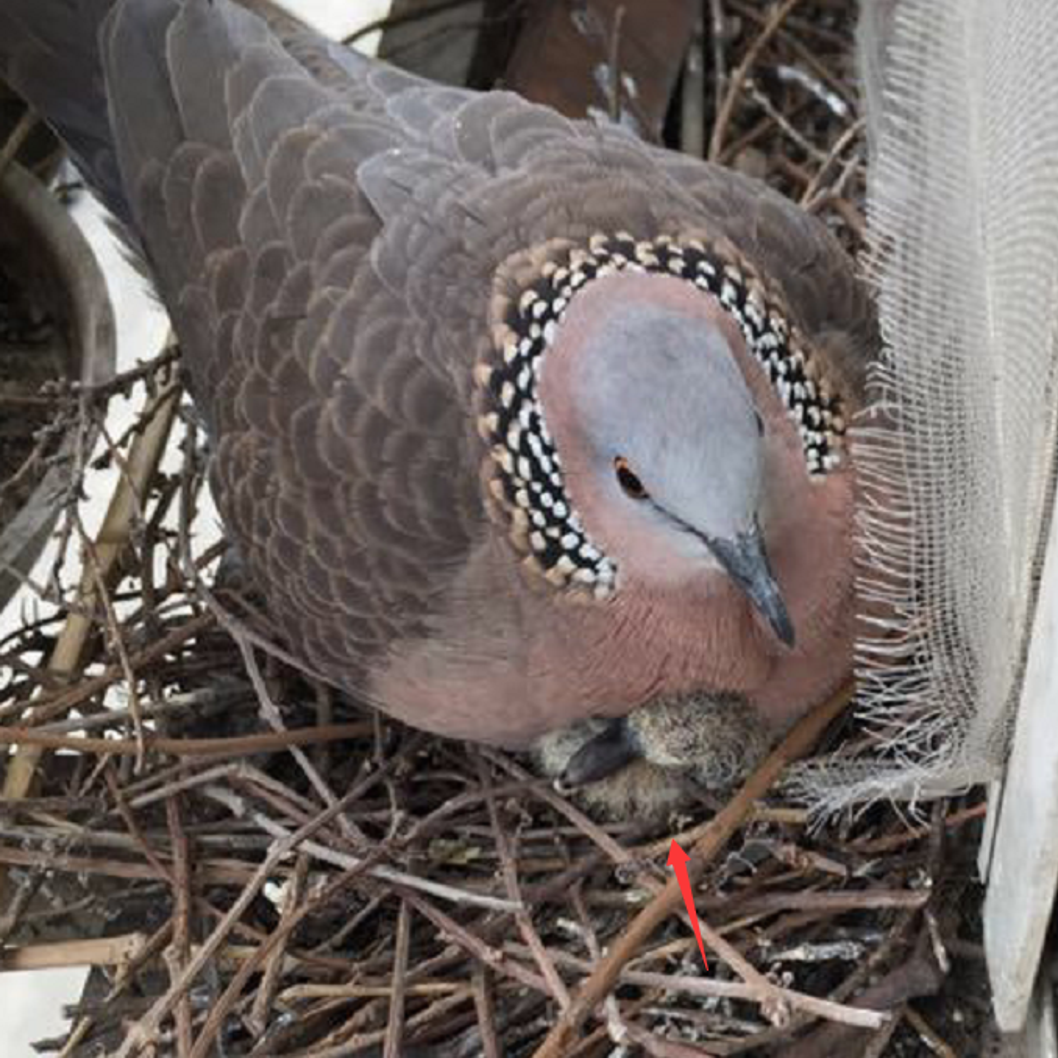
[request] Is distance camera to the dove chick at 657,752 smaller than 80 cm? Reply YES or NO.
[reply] YES
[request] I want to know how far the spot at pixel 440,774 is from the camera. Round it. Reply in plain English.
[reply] The spot at pixel 440,774 lies at roughly 60 cm from the camera.
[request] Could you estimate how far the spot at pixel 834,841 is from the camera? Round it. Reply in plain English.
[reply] The distance from the camera to the spot at pixel 834,841 is 57 cm.
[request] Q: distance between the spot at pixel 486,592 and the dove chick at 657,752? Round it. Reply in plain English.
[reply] In the real scene, the spot at pixel 486,592 and the dove chick at 657,752 are separated by 5 cm, point to point.
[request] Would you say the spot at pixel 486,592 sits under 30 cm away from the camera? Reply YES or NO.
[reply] NO
